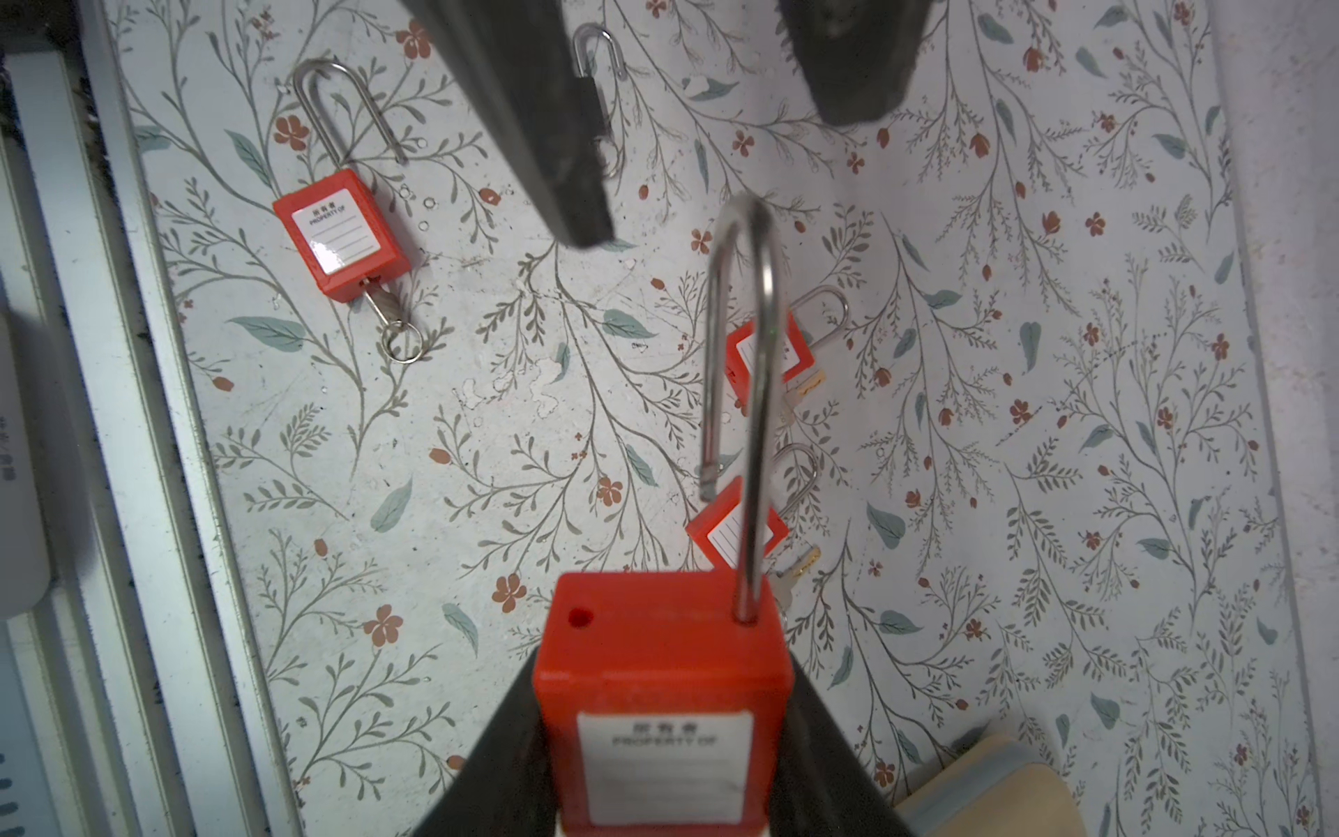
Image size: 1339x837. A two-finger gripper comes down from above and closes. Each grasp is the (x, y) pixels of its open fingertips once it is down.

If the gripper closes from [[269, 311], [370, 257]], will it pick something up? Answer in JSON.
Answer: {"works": false, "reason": "finger_hits_object"}

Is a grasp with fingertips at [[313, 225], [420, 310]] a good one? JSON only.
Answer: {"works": false, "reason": "finger_hits_object"}

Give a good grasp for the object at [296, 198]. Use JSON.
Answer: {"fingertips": [[308, 298], [425, 240]]}

